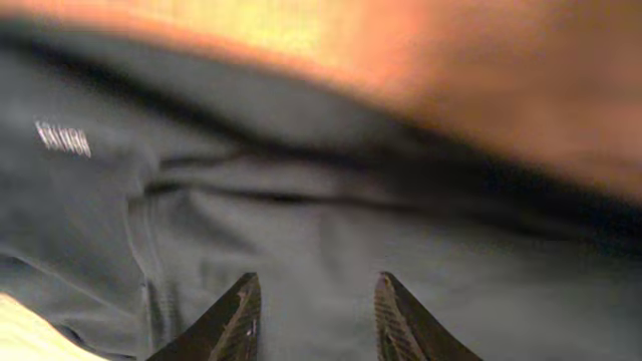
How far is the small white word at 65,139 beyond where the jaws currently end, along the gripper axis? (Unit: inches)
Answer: Looks like 4.0 in.
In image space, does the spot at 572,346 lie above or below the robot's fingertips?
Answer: The spot at 572,346 appears below the robot's fingertips in the photo.
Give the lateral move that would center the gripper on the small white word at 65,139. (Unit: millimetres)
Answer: Close to 142 mm left.
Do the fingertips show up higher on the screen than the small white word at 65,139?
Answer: No.
